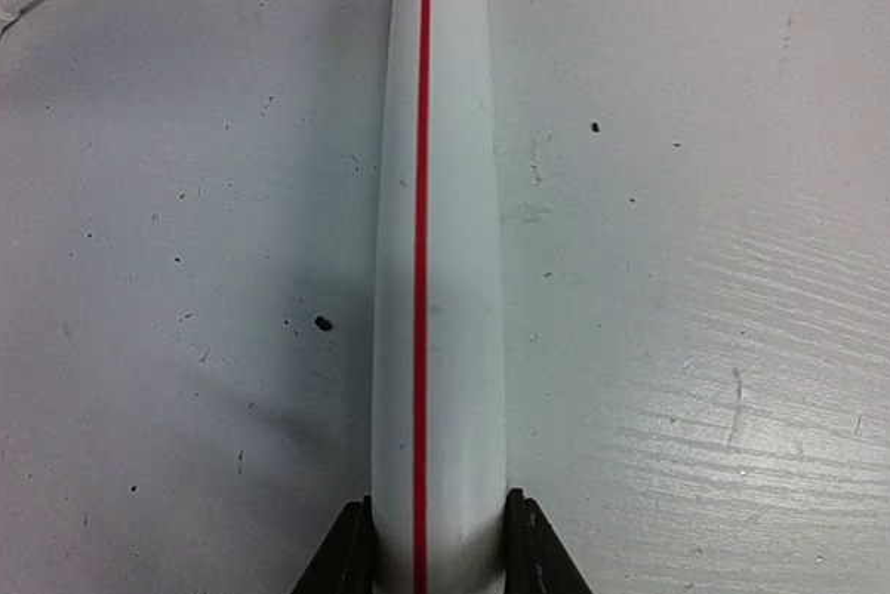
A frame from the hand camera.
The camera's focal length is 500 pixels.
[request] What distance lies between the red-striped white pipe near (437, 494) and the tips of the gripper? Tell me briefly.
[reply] Close to 0.011 m.
